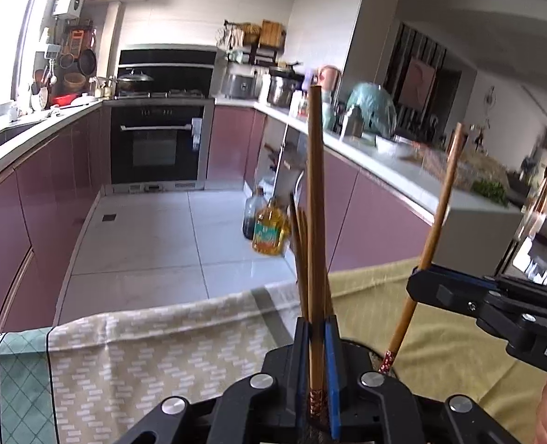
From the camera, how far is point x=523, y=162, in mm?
approximately 4081 mm
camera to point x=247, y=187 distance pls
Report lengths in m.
approximately 2.454 m
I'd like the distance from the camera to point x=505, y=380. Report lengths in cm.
approximately 26.3 cm
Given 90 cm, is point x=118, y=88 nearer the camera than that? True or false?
false
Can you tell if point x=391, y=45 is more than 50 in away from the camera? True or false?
true
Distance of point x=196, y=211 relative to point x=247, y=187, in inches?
approximately 20.7 in
